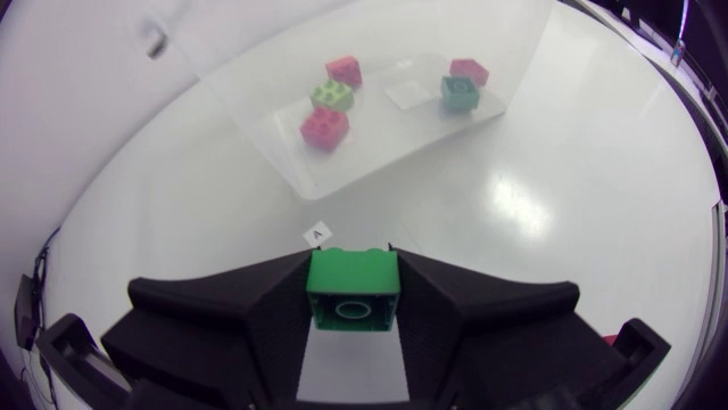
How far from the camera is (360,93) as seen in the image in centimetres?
13.4

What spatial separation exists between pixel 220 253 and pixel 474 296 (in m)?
0.203

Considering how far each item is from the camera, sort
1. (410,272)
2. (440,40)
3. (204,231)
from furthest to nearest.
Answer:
(204,231) → (440,40) → (410,272)

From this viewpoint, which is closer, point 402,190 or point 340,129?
point 340,129

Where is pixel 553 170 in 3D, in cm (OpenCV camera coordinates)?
(18.3, -1.4, 18.4)

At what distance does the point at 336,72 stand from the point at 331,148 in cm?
6.0

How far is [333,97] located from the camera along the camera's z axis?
0.419 ft

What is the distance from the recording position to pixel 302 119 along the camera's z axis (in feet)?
0.428

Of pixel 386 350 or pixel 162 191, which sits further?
pixel 162 191

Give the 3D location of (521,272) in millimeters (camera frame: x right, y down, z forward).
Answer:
(119, 62, 147)

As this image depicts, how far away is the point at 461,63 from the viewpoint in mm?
143

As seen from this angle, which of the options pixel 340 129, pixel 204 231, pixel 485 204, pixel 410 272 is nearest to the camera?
pixel 410 272

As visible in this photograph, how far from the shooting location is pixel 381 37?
105mm

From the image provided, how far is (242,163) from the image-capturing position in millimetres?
240

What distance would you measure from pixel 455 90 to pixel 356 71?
0.289ft

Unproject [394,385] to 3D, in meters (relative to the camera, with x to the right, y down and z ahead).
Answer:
(0.025, 0.124, 0.124)

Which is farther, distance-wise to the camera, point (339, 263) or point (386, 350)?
point (386, 350)

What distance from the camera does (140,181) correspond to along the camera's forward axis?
26.0 centimetres

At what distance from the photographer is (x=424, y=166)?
0.676 feet

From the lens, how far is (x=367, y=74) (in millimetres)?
124

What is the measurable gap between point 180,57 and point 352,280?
0.453 m

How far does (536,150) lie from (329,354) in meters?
0.243

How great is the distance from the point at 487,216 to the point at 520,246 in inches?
1.38
